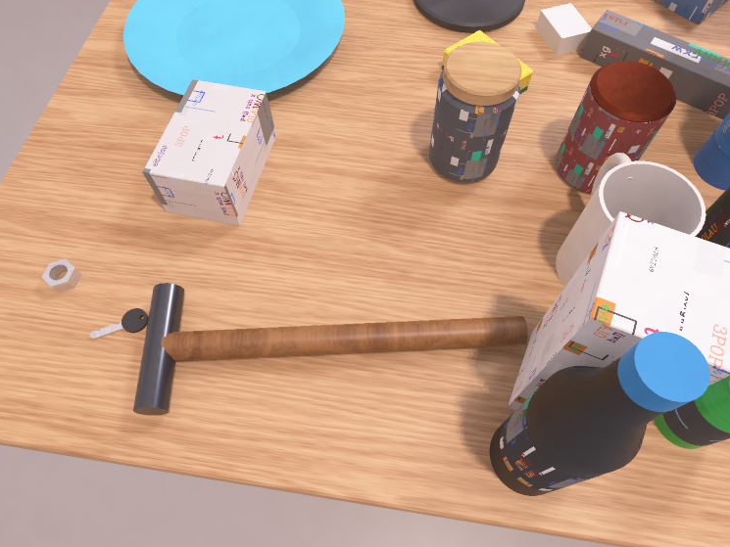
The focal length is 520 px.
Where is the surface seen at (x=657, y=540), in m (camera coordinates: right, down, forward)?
(0.218, 0.199, 0.388)

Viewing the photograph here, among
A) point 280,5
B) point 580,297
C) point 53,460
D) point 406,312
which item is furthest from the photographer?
point 53,460

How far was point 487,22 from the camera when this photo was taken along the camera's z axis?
25.32 inches

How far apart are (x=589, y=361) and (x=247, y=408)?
0.895 feet

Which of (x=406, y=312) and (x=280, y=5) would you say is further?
(x=280, y=5)

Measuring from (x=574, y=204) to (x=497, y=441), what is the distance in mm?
266

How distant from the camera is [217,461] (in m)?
0.42

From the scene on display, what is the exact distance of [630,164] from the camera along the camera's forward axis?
416 mm

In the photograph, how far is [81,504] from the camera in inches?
49.55

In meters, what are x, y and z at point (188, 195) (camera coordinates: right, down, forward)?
(-0.166, -0.074, 0.494)

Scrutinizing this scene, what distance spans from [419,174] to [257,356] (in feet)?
0.83

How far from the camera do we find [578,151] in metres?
0.50

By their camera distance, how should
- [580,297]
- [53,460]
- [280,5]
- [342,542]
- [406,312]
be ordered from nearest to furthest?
1. [580,297]
2. [406,312]
3. [280,5]
4. [342,542]
5. [53,460]

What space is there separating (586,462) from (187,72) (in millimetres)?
577

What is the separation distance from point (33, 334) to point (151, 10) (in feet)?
1.41

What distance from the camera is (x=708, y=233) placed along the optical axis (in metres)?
0.45

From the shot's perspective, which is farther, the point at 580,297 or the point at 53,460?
the point at 53,460

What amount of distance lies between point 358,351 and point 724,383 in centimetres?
26.9

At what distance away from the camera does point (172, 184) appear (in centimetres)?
48.3

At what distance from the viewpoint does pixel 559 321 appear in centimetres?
35.4

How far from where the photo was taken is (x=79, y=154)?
571 millimetres

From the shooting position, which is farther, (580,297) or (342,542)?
(342,542)

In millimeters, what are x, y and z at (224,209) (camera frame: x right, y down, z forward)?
(-134, -61, 503)
